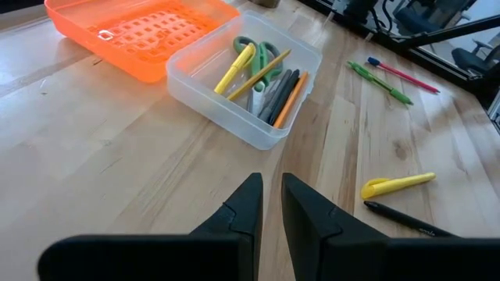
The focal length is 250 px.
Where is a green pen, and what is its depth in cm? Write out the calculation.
Location: (363, 72)
Edge pixels: (347, 62), (412, 104)
Apparent span = √((412 − 347)² + (104 − 62)²) = 77 px
Real span ≈ 14.0 cm
Depth = focal length × real span / apparent span = 250 × 14.0 / 77 = 45.5 cm
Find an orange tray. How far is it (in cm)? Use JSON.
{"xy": [134, 31], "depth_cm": 30.5}
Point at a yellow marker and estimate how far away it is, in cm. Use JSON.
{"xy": [379, 186], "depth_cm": 26.9}
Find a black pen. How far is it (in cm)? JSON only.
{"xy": [377, 208], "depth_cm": 25.4}
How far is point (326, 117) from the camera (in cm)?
33.7
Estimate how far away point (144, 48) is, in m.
0.289
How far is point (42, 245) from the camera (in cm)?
14.6
